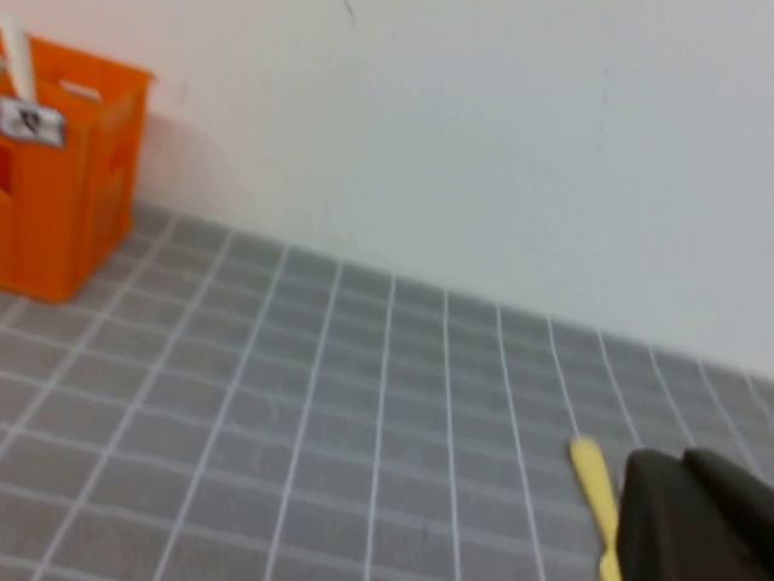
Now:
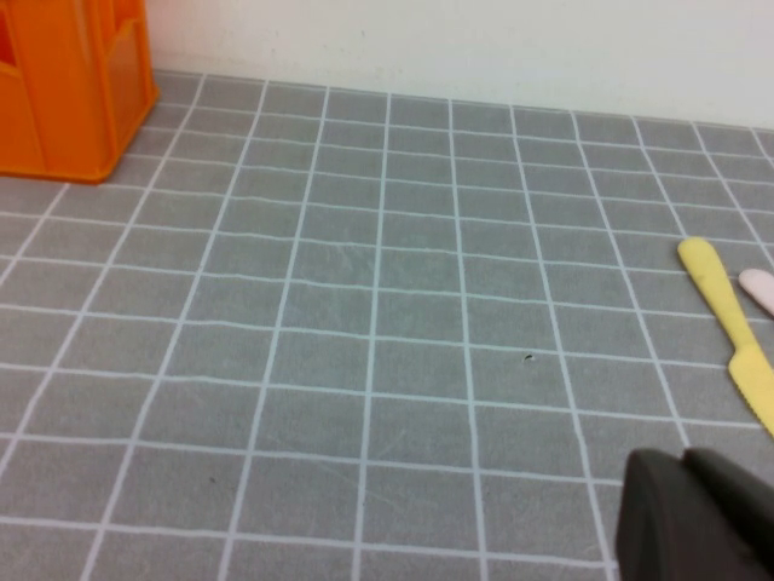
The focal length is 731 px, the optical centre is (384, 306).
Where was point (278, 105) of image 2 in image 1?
[239, 254]
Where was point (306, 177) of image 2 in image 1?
[252, 327]
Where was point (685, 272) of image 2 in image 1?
[573, 473]
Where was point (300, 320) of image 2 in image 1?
[222, 466]
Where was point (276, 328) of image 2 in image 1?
[197, 473]
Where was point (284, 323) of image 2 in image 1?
[207, 467]
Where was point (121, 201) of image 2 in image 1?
[75, 323]
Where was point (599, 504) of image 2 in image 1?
out of view
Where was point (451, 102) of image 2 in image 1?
[394, 276]
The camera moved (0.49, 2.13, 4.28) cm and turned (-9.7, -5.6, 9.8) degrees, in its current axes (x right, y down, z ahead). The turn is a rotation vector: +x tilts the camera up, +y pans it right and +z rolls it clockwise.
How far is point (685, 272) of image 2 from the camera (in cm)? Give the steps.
Same point in image 1: (573, 473)
Lens distortion: small
With the camera's turn undone = (573, 473) rotated by (9.7, 5.6, -9.8) degrees = (662, 309)
Parallax in y = 309 - 272 = 37 px
Pixels from centre = 309 - 306 = 3 px
Depth = (focal length * move down - pixels from centre * move ahead) / parallax = (731 * 2.13 - 3 * 4.28) / 37 = (1557.03 - 12.84) / 37 = 1544.19 / 37 = 41.7 cm
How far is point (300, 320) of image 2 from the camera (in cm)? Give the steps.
Same point in image 1: (222, 466)
Lens distortion: small
With the camera's turn undone = (222, 466) rotated by (9.7, 5.6, -9.8) degrees = (316, 357)
Parallax in y = 357 - 320 = 37 px
Pixels from centre = 357 - 306 = 51 px
Depth = (focal length * move down - pixels from centre * move ahead) / parallax = (731 * 2.13 - 51 * 4.28) / 37 = (1557.03 - 218.28) / 37 = 1338.75 / 37 = 36.2 cm
